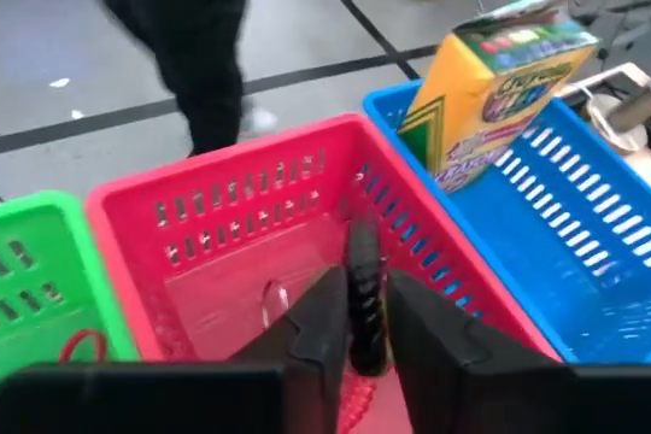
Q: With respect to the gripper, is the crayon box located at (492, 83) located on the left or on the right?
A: Hmm, right.
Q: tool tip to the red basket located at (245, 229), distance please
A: 8.7 centimeters, roughly.
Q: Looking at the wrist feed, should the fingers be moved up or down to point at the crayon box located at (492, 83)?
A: Move up in the image.
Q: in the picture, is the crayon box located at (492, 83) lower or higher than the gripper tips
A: The crayon box located at (492, 83) is higher in the picture.
